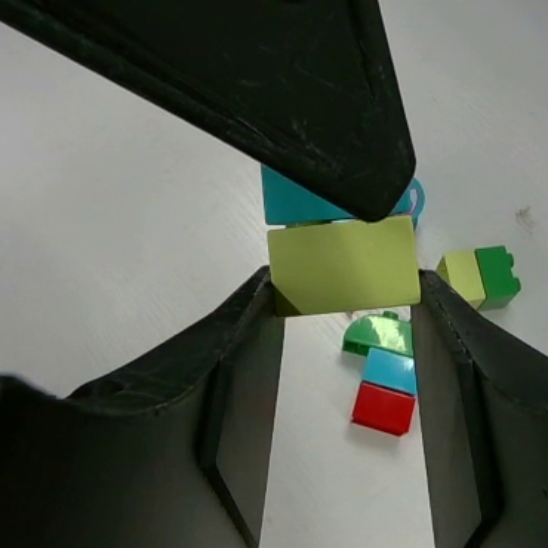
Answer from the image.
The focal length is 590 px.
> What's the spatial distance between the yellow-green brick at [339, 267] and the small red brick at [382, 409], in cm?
21.6
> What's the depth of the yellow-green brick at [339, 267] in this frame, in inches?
4.9
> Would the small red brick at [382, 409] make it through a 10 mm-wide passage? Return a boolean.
False
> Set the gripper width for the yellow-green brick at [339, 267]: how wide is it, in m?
0.018
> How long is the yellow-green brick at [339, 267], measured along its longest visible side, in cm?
3.1
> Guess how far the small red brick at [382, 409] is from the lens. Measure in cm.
31.4
